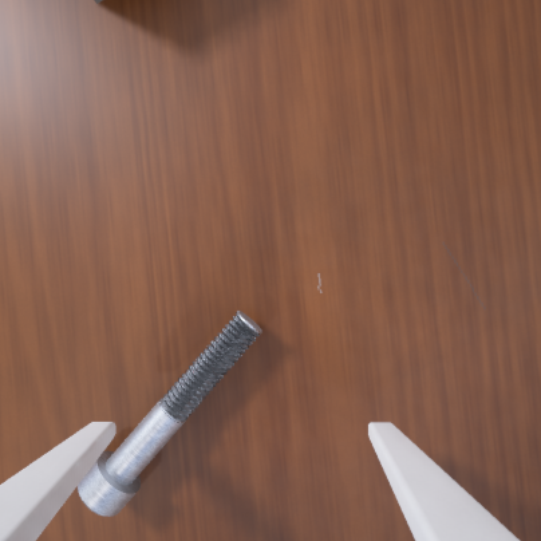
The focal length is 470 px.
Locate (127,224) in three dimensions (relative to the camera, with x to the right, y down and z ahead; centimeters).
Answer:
(-5.3, -1.7, 17.8)

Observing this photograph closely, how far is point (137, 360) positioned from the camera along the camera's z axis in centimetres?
17.9

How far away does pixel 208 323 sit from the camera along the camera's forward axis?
0.583ft

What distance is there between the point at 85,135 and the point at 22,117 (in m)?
0.025

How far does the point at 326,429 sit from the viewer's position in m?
0.177

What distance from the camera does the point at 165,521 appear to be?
0.180 m

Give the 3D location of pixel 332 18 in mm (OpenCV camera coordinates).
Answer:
(23, -95, 173)

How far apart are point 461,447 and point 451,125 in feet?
0.389

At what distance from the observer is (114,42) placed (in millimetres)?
176

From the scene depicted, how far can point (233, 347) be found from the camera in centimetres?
16.3

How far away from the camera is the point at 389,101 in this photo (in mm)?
173

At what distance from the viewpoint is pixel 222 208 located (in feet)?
0.579

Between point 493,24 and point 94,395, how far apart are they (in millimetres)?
203
